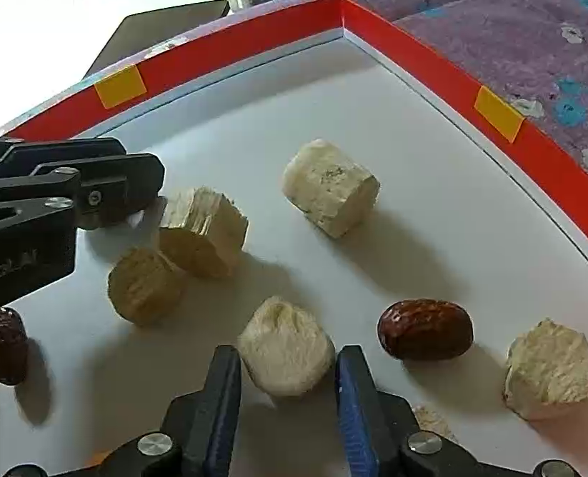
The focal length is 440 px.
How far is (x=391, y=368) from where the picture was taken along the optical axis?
128 mm

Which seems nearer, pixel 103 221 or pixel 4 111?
pixel 103 221

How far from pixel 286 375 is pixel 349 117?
0.417 feet

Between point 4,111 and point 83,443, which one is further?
point 4,111

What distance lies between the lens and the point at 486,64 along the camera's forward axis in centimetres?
22.1

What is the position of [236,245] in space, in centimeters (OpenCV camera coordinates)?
(-1.9, 0.3, 14.6)

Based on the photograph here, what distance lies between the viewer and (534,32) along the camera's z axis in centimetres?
23.6

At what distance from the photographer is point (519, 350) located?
4.25 inches

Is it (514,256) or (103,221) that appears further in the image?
(103,221)

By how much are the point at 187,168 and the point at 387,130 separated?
0.297 feet

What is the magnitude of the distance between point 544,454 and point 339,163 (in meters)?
0.113

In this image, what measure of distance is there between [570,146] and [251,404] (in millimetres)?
183

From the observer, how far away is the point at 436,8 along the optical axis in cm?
25.9

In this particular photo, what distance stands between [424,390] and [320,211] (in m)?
0.065

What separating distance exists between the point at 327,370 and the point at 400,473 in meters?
0.049

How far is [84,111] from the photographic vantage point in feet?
0.685

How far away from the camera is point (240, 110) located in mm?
210

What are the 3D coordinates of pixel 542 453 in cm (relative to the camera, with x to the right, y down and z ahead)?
(7.5, 6.3, 10.5)

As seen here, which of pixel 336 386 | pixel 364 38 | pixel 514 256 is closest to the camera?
pixel 336 386

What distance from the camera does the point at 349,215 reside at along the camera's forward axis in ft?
0.473

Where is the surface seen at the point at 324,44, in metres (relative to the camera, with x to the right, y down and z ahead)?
(0.018, -0.111, 0.235)

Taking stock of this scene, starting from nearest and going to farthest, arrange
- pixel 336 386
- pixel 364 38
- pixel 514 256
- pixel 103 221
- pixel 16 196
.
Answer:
pixel 16 196 < pixel 336 386 < pixel 514 256 < pixel 103 221 < pixel 364 38

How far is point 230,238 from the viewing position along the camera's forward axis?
142 millimetres
